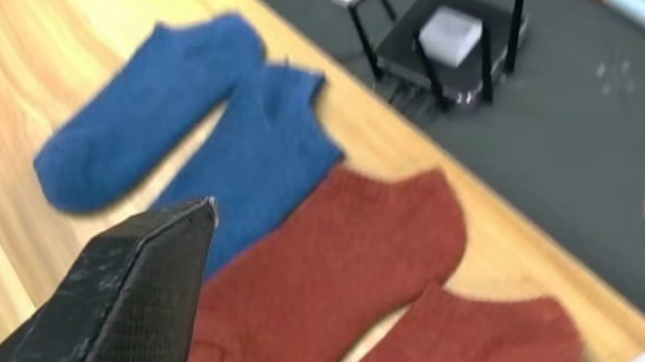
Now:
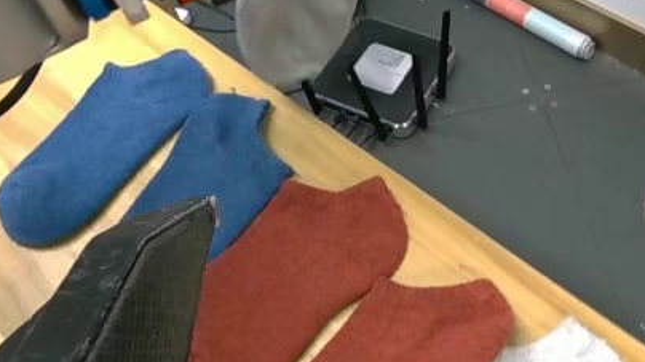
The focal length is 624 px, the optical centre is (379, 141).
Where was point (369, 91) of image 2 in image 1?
[434, 62]
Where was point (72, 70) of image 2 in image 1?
[121, 28]
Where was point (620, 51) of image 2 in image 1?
out of view
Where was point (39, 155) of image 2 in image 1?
[81, 118]
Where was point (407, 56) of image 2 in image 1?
[477, 26]
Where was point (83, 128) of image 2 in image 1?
[129, 91]
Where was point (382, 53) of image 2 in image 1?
[450, 22]
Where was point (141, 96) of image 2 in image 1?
[190, 61]
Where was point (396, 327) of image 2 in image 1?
[447, 342]
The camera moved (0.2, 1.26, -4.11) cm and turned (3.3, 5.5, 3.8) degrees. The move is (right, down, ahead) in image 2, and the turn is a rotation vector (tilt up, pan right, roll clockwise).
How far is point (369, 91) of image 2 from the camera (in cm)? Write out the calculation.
In image 1: (434, 62)
Lens distortion: small
Without the rotation = (434, 62) rotated by (-3.3, -5.5, -3.8) degrees = (370, 97)
Parallax in y = 97 − 91 = 6 px, too small to triangulate
Depth by eye ≈ 116.3 cm
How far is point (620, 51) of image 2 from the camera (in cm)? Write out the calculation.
In image 1: out of view, so can't triangulate
Depth by eye ≈ 119.8 cm
